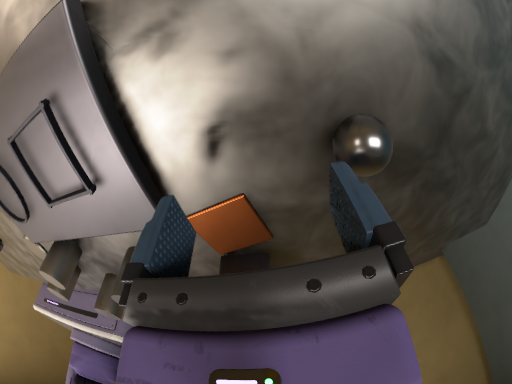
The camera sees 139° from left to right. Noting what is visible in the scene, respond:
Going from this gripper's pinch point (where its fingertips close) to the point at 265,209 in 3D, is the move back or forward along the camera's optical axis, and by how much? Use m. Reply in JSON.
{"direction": "forward", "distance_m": 0.071}

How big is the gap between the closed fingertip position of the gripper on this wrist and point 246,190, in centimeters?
5.6

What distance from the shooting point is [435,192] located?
19.8 centimetres

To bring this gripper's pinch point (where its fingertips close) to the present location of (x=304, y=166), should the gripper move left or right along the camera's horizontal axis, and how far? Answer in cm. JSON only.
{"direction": "right", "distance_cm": 4.1}

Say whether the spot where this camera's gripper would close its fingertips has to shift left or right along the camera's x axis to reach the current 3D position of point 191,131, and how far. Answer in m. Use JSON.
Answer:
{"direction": "left", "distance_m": 0.048}

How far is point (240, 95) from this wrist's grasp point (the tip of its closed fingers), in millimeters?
73

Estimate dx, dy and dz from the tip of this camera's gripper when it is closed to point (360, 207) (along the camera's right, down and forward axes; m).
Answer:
(0.046, 0.000, -0.047)

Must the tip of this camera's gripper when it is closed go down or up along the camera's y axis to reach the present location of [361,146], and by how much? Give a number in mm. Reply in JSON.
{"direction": "up", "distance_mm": 34}

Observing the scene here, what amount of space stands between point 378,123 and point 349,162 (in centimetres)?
3.3

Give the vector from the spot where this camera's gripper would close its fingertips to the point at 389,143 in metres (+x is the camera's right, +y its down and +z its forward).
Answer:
(0.087, -0.038, -0.016)

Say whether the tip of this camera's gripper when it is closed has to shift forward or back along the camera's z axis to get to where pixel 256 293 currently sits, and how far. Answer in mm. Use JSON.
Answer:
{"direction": "back", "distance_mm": 72}

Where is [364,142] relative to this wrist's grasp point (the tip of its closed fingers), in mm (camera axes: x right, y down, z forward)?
(67, -37, -16)

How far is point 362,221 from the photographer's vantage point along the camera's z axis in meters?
0.079

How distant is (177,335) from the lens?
0.052 meters

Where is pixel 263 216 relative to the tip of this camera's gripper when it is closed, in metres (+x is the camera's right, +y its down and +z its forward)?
(0.008, 0.018, 0.077)

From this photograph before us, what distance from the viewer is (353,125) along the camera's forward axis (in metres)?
0.120

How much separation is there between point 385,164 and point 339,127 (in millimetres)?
40

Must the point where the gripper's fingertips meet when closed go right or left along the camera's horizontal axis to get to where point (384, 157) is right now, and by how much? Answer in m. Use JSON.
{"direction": "right", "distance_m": 0.083}

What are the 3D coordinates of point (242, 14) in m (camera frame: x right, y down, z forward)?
(-0.008, -0.110, 0.098)

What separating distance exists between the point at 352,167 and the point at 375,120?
0.035m
